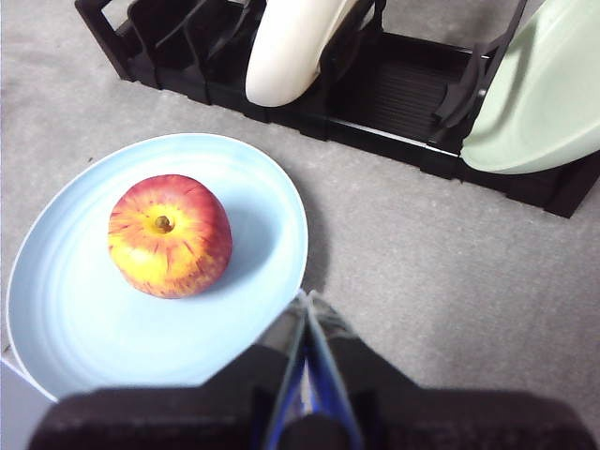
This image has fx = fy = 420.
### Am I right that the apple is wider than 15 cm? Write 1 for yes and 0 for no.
0

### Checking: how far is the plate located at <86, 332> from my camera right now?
Roughly 27.8 cm

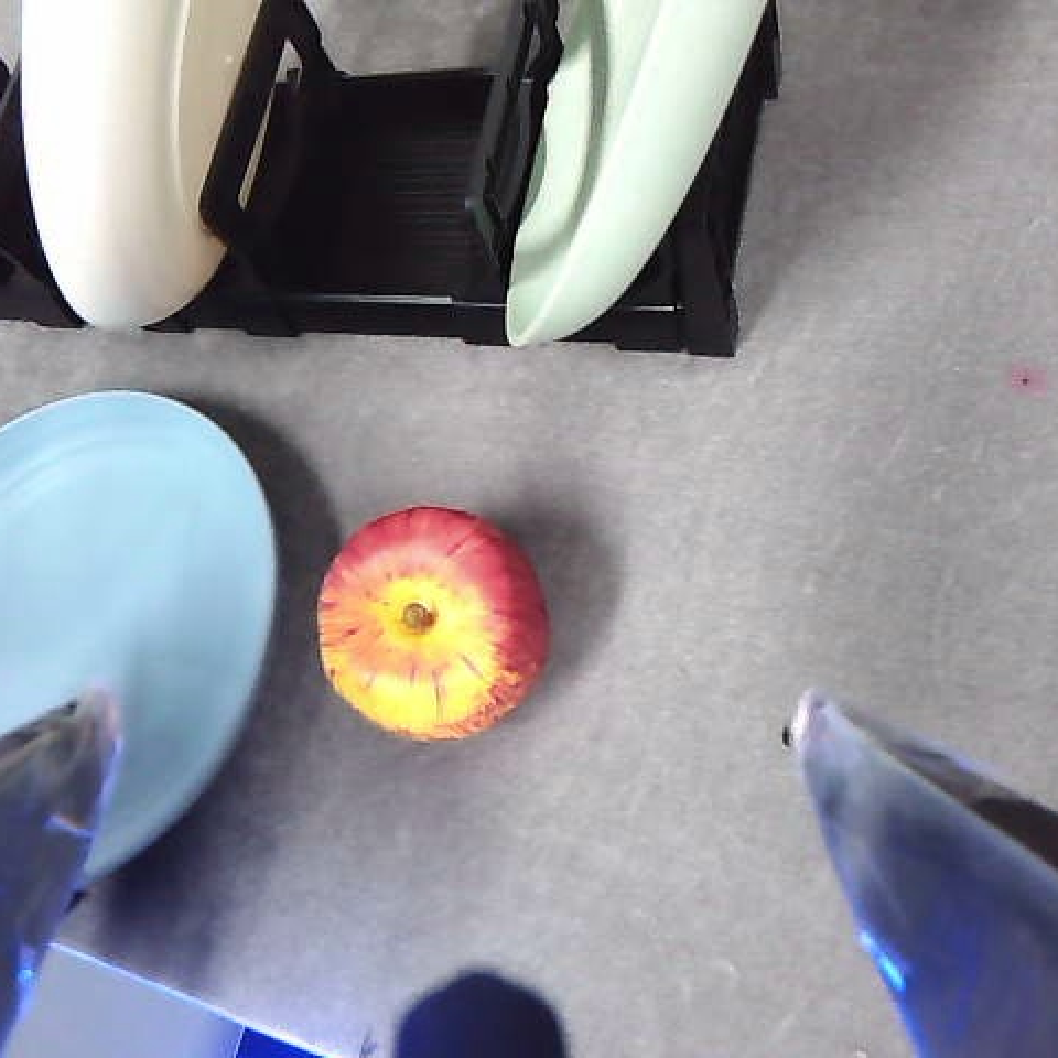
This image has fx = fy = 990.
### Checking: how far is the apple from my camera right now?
Roughly 28.8 cm

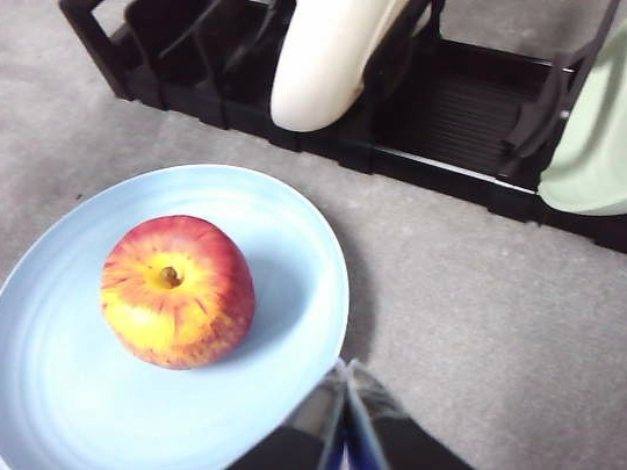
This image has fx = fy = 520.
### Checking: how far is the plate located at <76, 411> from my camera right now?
Roughly 27.8 cm

